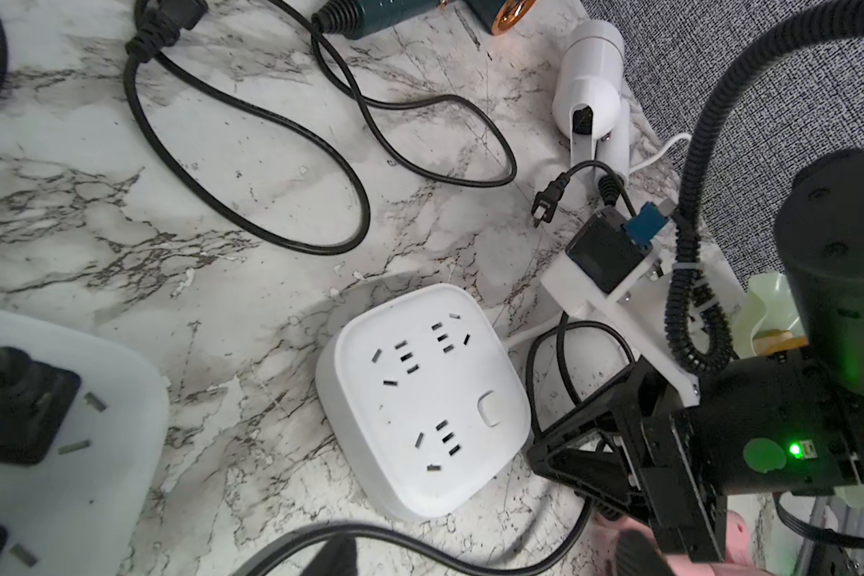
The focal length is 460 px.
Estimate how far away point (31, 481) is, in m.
0.130
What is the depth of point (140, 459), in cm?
14.7
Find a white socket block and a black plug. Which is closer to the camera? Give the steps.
White socket block: at (421, 391), depth: about 21.7 cm
Black plug: at (544, 203), depth: about 36.6 cm
Comparison: 21.7 < 36.6
Closer: white socket block
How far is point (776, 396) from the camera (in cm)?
17.7
